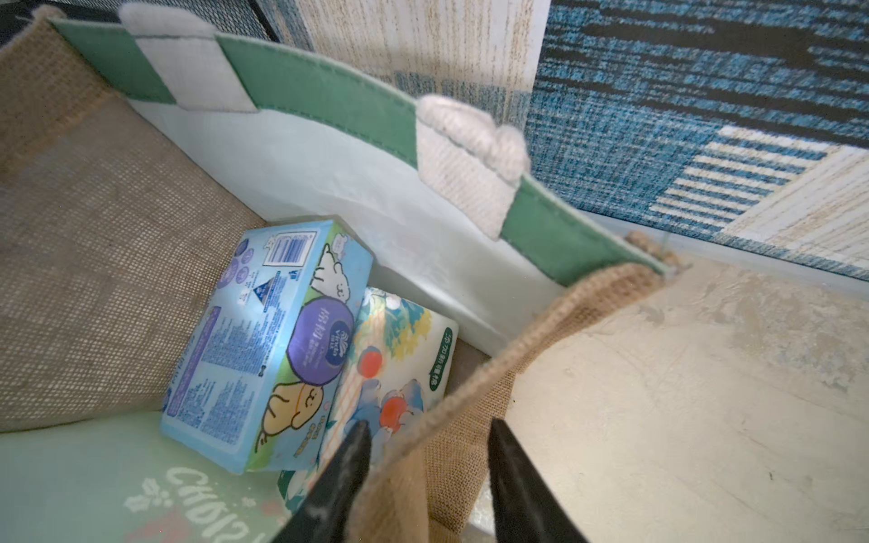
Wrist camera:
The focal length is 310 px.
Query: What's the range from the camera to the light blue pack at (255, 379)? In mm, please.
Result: Roughly 178mm.
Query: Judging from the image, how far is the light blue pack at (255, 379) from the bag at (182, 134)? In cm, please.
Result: My estimate is 13.3cm.
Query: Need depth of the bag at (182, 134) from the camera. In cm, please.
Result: Approximately 16.6cm.
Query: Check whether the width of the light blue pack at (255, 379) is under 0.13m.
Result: yes
